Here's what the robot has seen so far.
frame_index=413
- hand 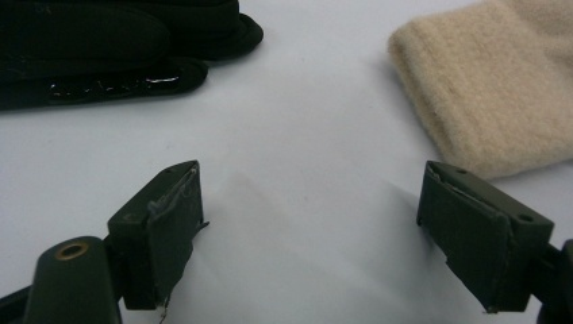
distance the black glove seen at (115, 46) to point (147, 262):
3.8 inches
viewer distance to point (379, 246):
4.0 inches
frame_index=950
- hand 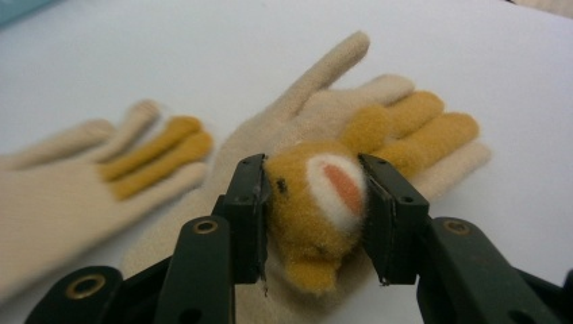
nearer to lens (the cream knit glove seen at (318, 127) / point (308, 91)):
the cream knit glove seen at (318, 127)
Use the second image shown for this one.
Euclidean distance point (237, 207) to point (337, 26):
9.6 inches
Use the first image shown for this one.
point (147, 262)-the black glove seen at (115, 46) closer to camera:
point (147, 262)
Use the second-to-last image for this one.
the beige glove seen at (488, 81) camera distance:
4.4 inches
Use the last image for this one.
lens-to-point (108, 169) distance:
7.0 inches
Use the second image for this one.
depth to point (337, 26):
10.5 inches
